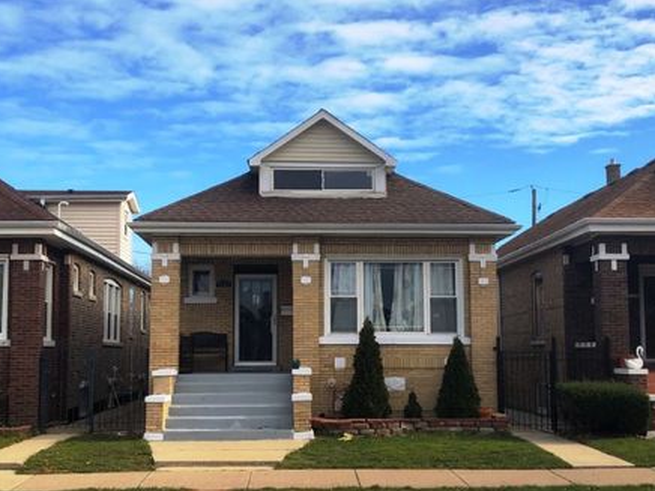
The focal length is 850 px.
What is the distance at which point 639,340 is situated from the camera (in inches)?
765

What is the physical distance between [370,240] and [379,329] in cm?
181

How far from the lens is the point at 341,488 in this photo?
10488 mm

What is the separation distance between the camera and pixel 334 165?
18685 mm

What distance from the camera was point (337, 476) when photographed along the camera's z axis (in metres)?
11.4

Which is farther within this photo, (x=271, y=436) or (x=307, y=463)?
(x=271, y=436)

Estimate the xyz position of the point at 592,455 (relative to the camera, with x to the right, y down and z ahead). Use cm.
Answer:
(418, 332, 1344)

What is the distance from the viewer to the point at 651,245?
17.5 metres

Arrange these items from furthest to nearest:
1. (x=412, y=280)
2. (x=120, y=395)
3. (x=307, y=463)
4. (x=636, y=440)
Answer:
1. (x=120, y=395)
2. (x=412, y=280)
3. (x=636, y=440)
4. (x=307, y=463)

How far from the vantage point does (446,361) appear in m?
16.6

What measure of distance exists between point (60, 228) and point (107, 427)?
4087 millimetres

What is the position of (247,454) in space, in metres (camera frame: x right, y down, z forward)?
(-1.28, 3.31, 13.42)

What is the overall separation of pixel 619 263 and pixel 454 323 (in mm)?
3511

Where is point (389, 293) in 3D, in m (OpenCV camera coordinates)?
(1.27, 0.99, 17.47)

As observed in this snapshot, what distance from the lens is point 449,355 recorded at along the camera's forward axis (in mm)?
16305

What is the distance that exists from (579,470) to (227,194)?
31.0 ft

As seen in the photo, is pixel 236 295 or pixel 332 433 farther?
pixel 236 295

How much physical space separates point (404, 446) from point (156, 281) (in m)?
5.96

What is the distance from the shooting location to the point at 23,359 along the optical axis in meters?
16.0

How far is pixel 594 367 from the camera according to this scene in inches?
697

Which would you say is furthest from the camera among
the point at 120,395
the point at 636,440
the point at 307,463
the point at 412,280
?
the point at 120,395

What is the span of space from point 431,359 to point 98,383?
9.19m

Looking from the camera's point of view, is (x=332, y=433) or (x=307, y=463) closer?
(x=307, y=463)
